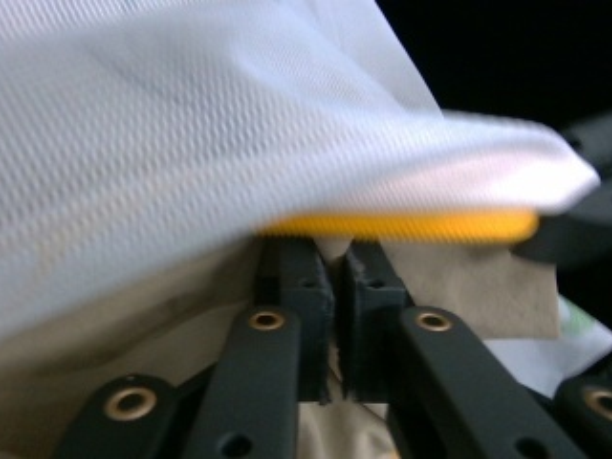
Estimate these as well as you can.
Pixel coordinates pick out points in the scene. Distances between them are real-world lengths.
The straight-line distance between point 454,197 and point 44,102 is 7.8 centimetres.
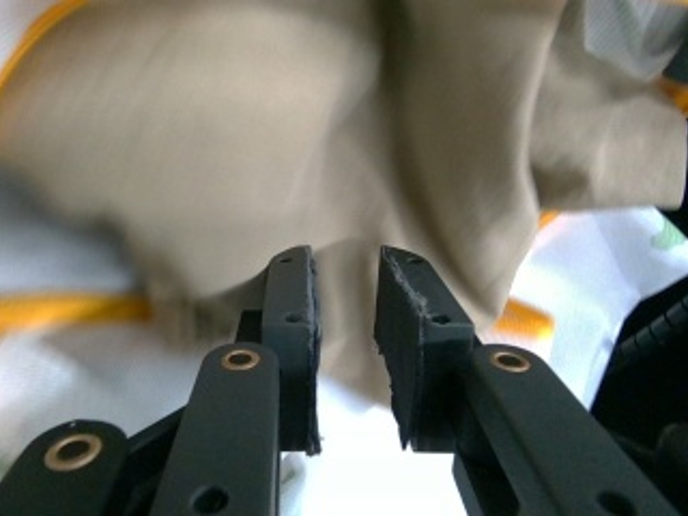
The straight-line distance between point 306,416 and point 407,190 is 8.4 centimetres.
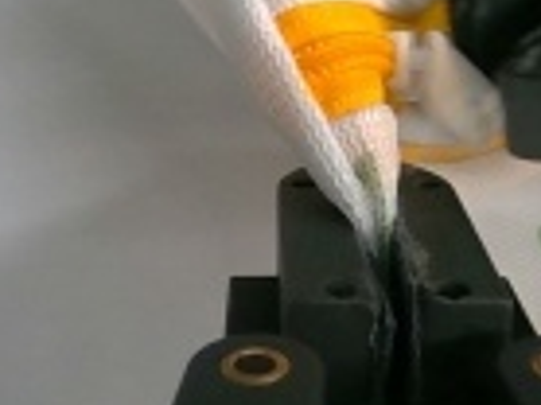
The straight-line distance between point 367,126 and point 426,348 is 2.9 centimetres.
